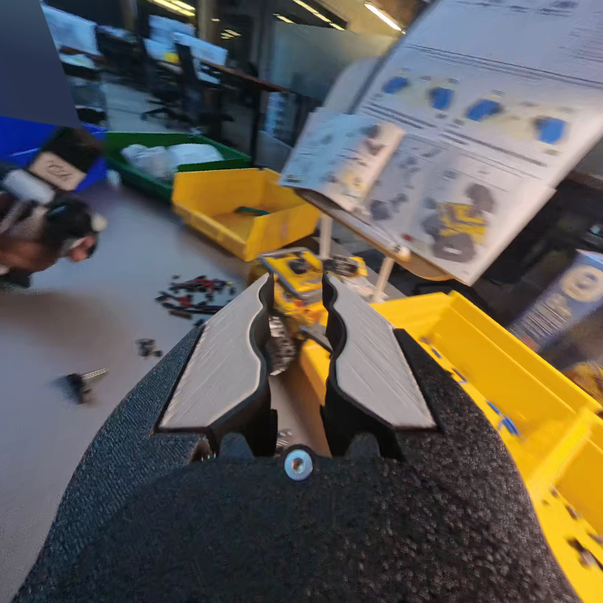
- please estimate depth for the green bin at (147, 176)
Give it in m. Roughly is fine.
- 0.58 metres or so.
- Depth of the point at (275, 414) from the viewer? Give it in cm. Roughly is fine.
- I'd estimate 29 centimetres.
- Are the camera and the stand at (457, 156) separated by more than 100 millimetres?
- yes
